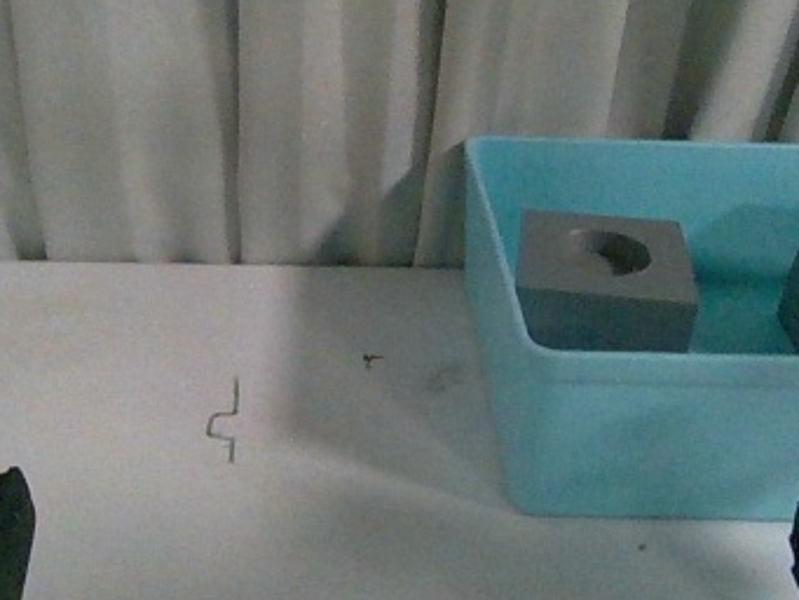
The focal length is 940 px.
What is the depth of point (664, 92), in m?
0.593
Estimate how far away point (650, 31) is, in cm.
56.9
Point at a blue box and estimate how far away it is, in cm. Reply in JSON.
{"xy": [718, 430], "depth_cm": 41.7}
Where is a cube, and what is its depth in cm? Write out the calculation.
Location: (603, 282)
Edges: (516, 276), (696, 290)
Size in the image = √((696 - 516)² + (290 - 276)²) = 181 px
Real size ≈ 8.8 cm
Depth = focal length × real size / size in the image = 940 × 8.8 / 181 = 45.7 cm
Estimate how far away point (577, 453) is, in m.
0.430
